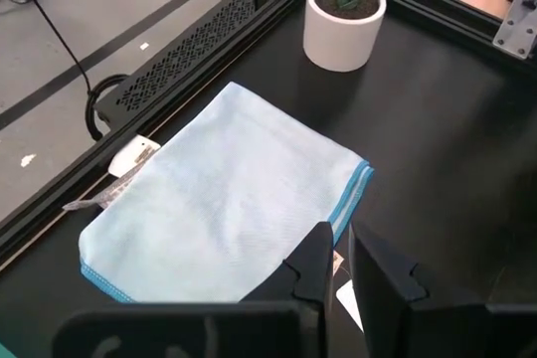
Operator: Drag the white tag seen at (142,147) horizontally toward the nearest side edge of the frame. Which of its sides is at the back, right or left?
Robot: right
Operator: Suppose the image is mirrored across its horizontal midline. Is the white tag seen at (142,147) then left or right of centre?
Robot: left
